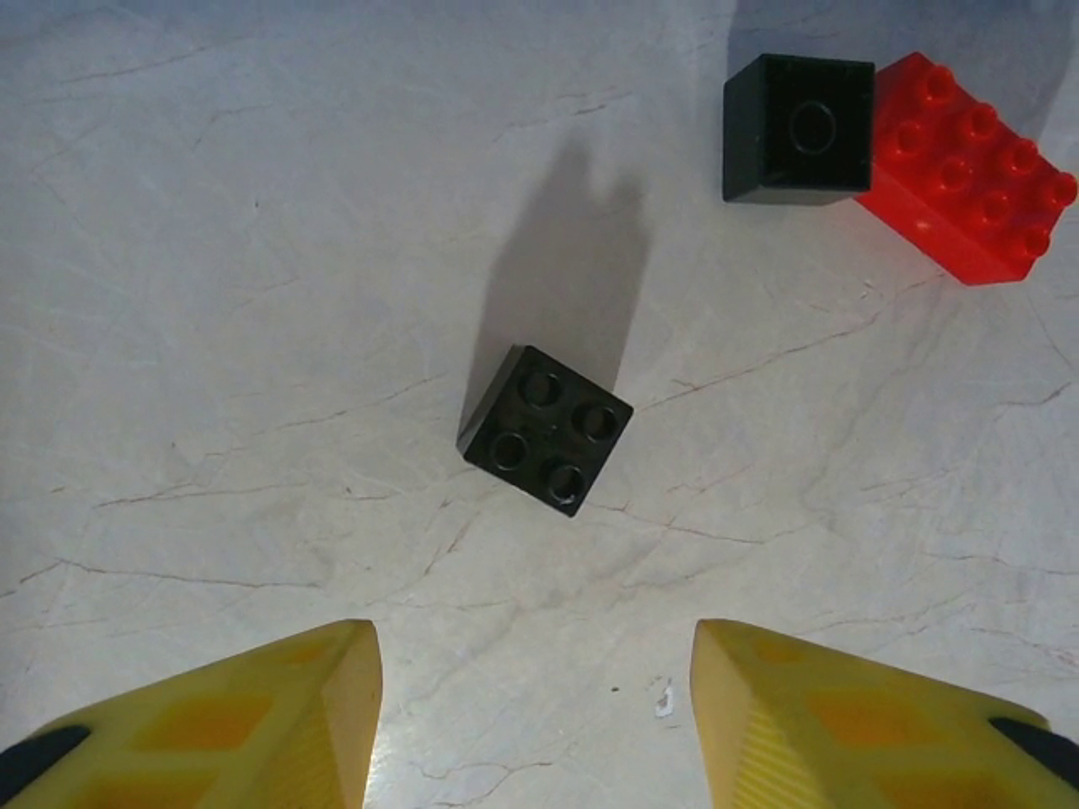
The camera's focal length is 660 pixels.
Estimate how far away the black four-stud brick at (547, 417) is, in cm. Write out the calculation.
Real size ≈ 3.1 cm
Edge pixels: (510, 482), (574, 371)
Apparent size = √((574 - 510)² + (482 - 371)²) = 128 px
Distance from the camera = focal length × real size / apparent size = 660 × 3.1 / 128 = 16.0 cm
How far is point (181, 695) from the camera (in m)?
0.070
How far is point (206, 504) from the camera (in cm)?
16.3
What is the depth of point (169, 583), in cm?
16.2
